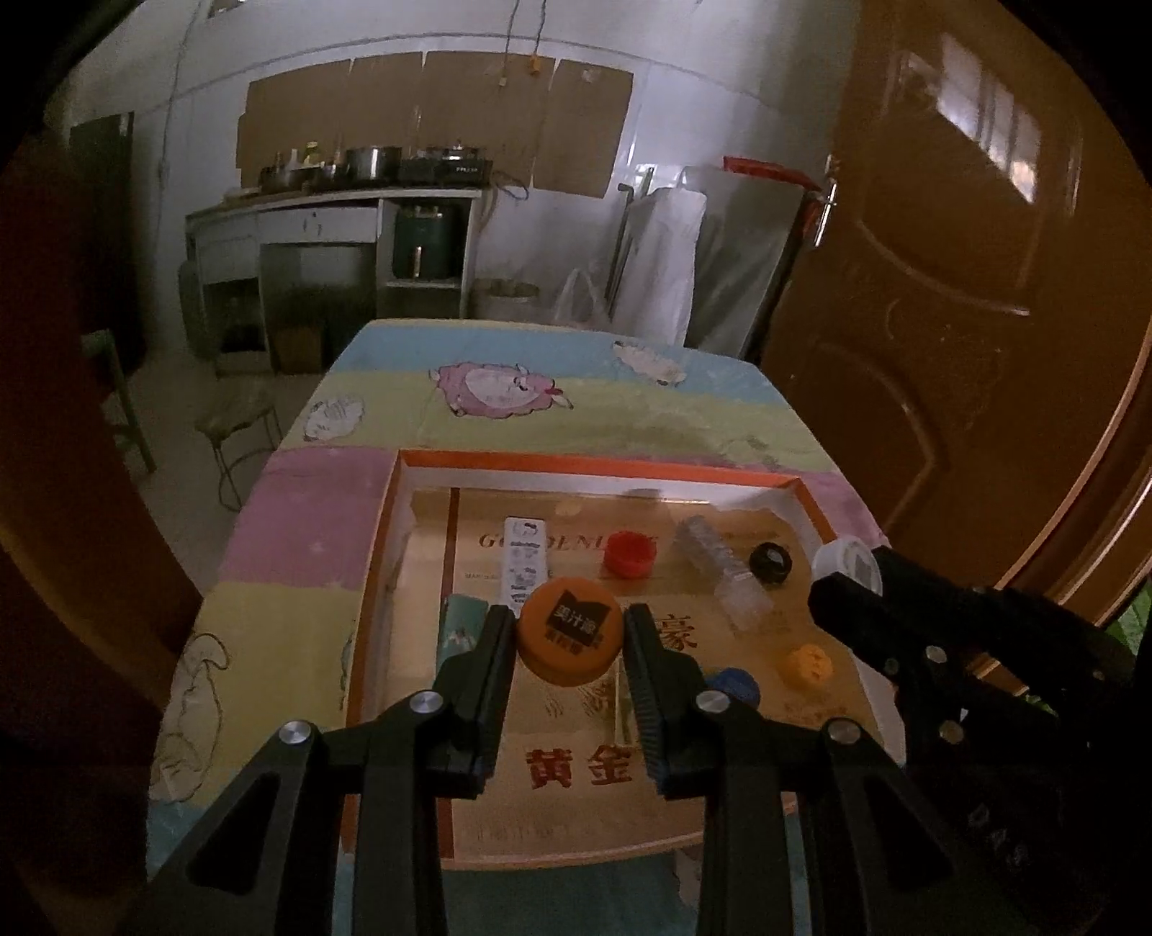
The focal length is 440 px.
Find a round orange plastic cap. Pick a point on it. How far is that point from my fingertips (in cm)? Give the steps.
Where the fingertips would meet: pixel (570, 618), depth ≈ 13.1 cm
Round orange plastic cap: pixel (569, 628), depth ≈ 11.5 cm
Ahead = object depth − fingertip depth = 11.5 − 13.1 = -1.6 cm
Right of the fingertips ≈ 0.0 cm
Down from the fingertips ≈ -0.1 cm
Distance = √(ahead² + right² + down²) = √((-1.6)² + 0.0² + (-0.1)²) = 1.6 cm
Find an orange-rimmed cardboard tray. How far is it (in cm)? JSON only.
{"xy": [569, 794], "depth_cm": 16.4}
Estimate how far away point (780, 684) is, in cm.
21.9
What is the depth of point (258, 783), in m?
0.05
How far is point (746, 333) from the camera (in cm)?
117.9
